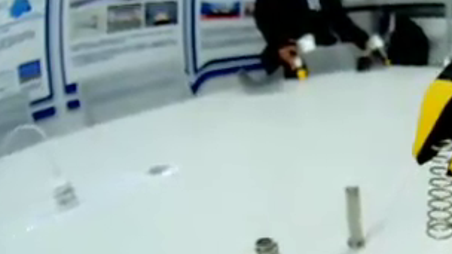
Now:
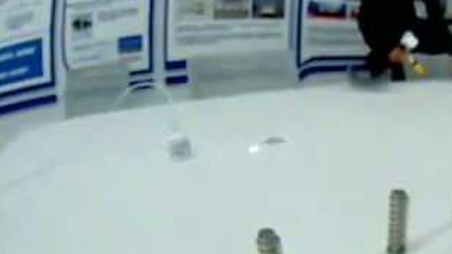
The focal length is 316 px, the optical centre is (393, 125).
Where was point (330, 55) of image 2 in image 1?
[225, 57]
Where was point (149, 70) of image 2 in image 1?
[49, 97]
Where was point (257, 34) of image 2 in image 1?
[152, 44]
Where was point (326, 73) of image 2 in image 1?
[221, 77]
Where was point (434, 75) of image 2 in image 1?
[333, 67]
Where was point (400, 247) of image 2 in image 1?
out of view
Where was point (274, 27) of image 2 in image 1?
[168, 34]
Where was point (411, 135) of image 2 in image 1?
[300, 143]
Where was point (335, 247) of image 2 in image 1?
out of view
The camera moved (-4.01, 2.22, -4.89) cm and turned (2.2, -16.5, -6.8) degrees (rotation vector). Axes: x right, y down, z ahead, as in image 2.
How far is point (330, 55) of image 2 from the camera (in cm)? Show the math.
In image 1: (225, 57)
Lens distortion: too large to triangulate
Depth ≈ 247.2 cm
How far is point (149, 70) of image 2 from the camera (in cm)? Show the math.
In image 1: (49, 97)
Lens distortion: too large to triangulate
Depth ≈ 154.9 cm
